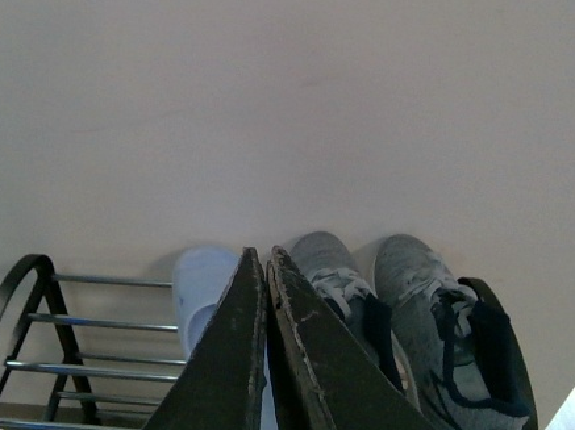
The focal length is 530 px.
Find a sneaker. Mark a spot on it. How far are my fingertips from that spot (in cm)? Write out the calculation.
Where the fingertips would meet: pixel (263, 263), depth ≈ 10.0 cm
Sneaker: pixel (454, 337), depth ≈ 45.2 cm
Ahead = object depth − fingertip depth = 45.2 − 10.0 = 35.2 cm
Right of the fingertips ≈ 19.3 cm
Down from the fingertips ≈ 14.4 cm
Straight-line distance = √(ahead² + right² + down²) = √(35.2² + 19.3² + 14.4²) = 42.6 cm
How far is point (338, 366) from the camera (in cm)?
6.8
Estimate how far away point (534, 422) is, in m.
0.383
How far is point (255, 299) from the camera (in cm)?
8.1
